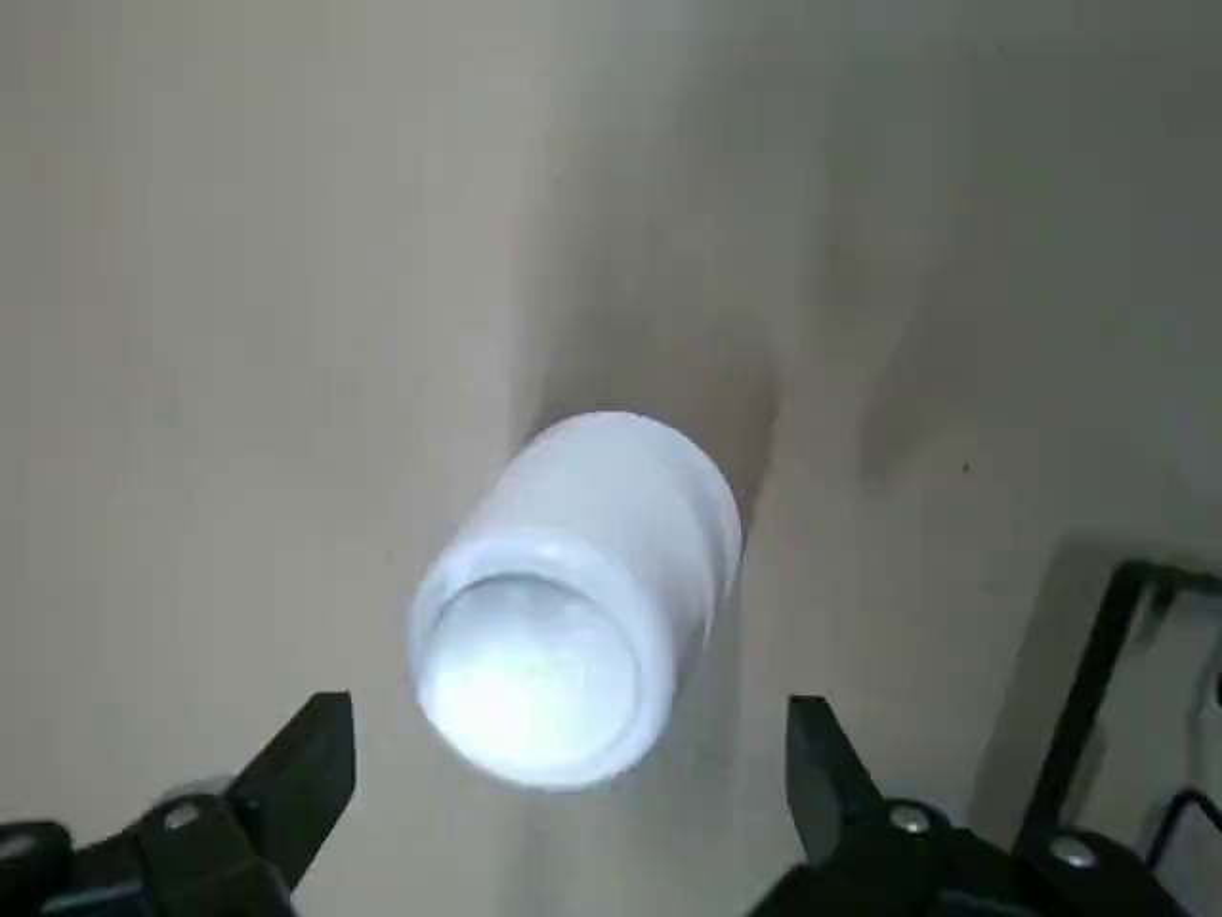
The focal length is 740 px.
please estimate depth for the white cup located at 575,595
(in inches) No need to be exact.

about 5 inches

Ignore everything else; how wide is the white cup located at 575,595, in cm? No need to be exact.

about 5 centimeters

